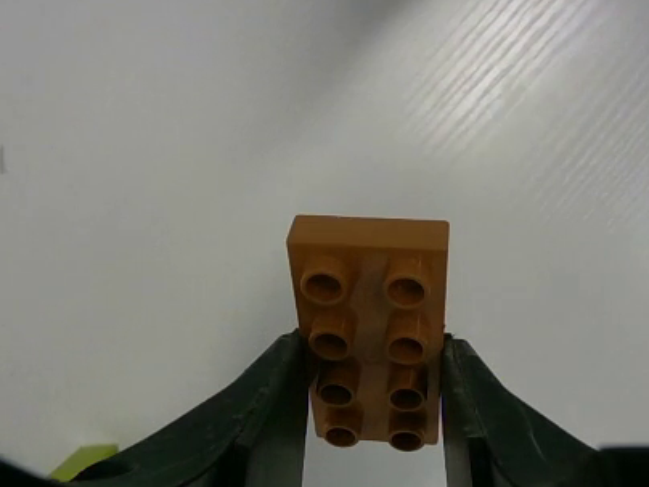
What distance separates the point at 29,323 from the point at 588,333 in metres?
0.263

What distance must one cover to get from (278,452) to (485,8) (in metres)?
0.221

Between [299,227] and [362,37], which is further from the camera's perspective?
[362,37]

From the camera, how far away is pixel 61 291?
1.019 ft

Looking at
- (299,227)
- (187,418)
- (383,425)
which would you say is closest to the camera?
(187,418)

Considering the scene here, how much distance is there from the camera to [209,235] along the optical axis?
296mm

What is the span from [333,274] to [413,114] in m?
0.170

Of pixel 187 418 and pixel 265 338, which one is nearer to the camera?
pixel 187 418

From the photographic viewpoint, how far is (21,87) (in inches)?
11.83

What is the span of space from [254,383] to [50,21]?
243 mm

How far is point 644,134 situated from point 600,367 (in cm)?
10.7

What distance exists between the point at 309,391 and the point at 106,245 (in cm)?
19.0

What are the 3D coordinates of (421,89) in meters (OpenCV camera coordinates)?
(0.043, -0.067, 0.273)

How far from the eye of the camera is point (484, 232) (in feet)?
0.908

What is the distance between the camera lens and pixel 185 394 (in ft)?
1.012

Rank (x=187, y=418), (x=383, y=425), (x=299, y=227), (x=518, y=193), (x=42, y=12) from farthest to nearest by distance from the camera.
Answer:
(x=42, y=12) > (x=518, y=193) > (x=383, y=425) > (x=299, y=227) > (x=187, y=418)

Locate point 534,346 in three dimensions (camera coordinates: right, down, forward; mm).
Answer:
(97, 47, 280)

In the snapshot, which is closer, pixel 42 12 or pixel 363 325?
pixel 363 325

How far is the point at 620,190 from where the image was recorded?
0.870ft

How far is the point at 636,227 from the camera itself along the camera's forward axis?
26.6 cm

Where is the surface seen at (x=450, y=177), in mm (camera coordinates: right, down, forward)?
(56, -29, 276)

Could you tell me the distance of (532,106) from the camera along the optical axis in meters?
0.267

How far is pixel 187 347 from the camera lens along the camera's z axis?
0.305 meters
